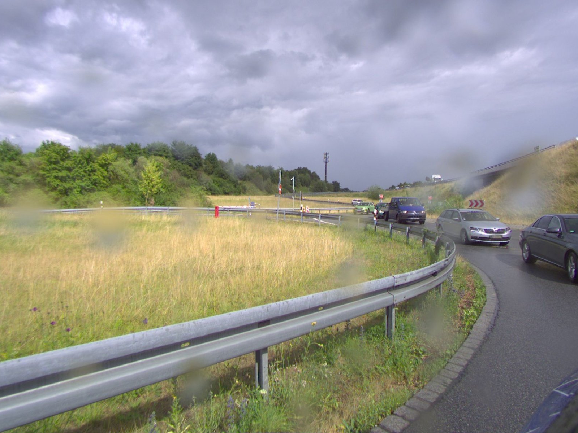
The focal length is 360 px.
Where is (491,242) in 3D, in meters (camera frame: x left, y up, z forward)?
(-8.34, -1.04, 15.09)

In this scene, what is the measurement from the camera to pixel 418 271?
8752 millimetres

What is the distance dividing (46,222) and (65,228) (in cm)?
245

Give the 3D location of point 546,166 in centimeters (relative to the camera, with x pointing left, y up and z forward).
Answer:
(-2082, 391, 2978)

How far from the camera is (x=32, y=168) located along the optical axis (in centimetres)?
4773

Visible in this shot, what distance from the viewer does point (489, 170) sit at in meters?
65.3

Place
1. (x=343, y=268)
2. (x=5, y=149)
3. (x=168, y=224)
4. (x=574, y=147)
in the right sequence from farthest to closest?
1. (x=5, y=149)
2. (x=574, y=147)
3. (x=168, y=224)
4. (x=343, y=268)

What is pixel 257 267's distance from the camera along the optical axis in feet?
30.8

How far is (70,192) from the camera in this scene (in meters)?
46.8

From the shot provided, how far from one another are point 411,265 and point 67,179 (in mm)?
50125

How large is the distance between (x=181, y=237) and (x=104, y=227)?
426 inches

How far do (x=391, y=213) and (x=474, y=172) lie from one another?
56.2m

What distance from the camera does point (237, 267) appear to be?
29.0 feet

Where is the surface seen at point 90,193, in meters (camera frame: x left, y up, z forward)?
(26.34, 2.92, 46.60)

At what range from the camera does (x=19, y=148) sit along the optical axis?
157 ft

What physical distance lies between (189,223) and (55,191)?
3111 centimetres

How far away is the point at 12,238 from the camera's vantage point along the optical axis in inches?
691

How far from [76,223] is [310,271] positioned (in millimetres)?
23002

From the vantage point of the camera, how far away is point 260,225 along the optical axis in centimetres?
2389

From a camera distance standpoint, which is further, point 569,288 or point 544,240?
point 544,240

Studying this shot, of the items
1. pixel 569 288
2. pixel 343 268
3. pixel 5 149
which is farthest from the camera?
pixel 5 149

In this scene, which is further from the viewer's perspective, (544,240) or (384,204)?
(384,204)

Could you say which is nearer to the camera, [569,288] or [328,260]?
[569,288]
